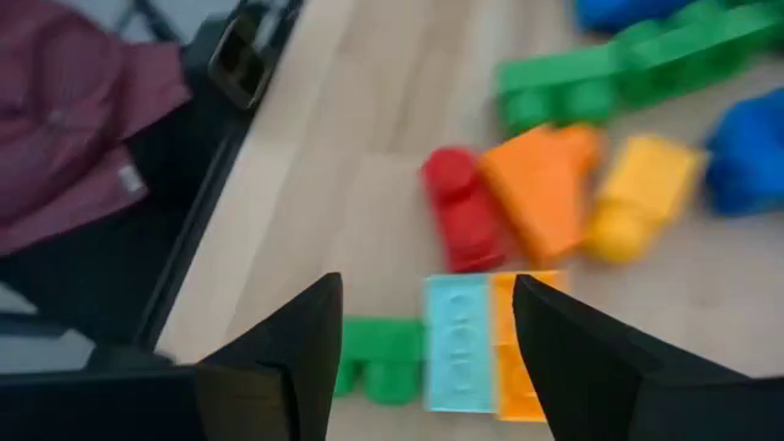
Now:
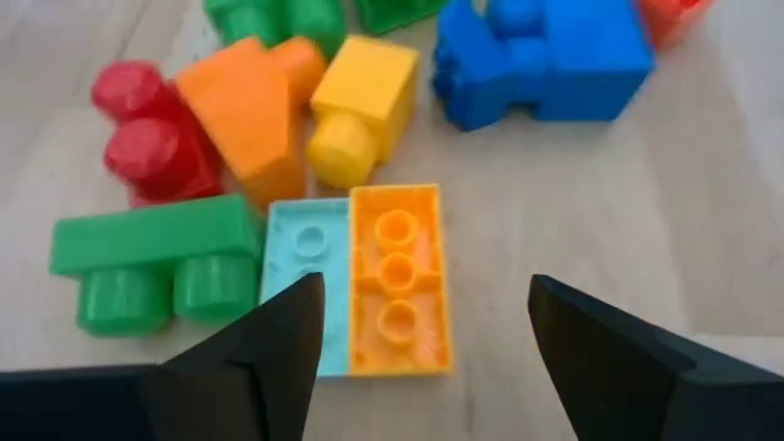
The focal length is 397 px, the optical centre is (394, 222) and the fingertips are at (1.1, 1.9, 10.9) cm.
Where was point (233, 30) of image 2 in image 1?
[519, 110]
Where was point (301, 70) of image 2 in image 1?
[584, 156]
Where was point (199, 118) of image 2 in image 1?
[499, 198]
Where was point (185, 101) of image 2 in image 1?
[488, 181]
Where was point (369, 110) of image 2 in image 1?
[651, 205]
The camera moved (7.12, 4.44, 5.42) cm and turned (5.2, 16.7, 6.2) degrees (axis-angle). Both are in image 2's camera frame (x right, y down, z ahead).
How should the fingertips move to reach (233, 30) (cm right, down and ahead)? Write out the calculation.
Same point in image 1: (519, 110)
Lens distortion: small
Corrected for the turn = (519, 110) rotated by (-5.2, -16.7, -6.2) degrees = (388, 146)
Shift in x = 388 − 233 = 155 px
Pixels from centre = 388 − 394 = -6 px
Depth = (focal length × move right − pixels from centre × move ahead) ÷ shift = (397 × 7.12 − (-6) × 5.42) ÷ 155 = (2826.64 − (-32.52)) ÷ 155 = 2859.16 ÷ 155 = 18.4 cm
Right of the camera ≈ -7.6 cm
Down from the camera ≈ -9.1 cm
From the fingertips = (right, down, depth) − fingertips = (-7.6, -9.1, 18.4) − (1.1, 1.9, 10.9) = (-8.7, -11.0, 7.5) cm
Is that point where the fingertips would close? no
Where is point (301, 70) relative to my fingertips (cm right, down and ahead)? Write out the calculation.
Same point in image 1: (584, 156)
Lens distortion: small
Corrected for the turn = (584, 156) rotated by (-5.2, -16.7, -6.2) degrees = (449, 185)
Shift in x = 449 − 301 = 148 px
Pixels from centre = 449 − 394 = 55 px
Depth = (focal length × move right − pixels from centre × move ahead) ÷ shift = (397 × 7.12 − 55 × 5.42) ÷ 148 = (2826.64 − 298.1) ÷ 148 = 2528.54 ÷ 148 = 17.1 cm
Right of the camera = (x − centre x) × depth ÷ focal length = (301 − 394) × 17.1 ÷ 397 = -4.0 cm
Down from the camera = (y − centre y) × depth ÷ focal length = (70 − 222) × 17.1 ÷ 397 = -6.5 cm
From the fingertips = (right, down, depth) − fingertips = (-4.0, -6.5, 17.1) − (1.1, 1.9, 10.9) = (-5.1, -8.4, 6.2) cm
Is that point where the fingertips would close? no
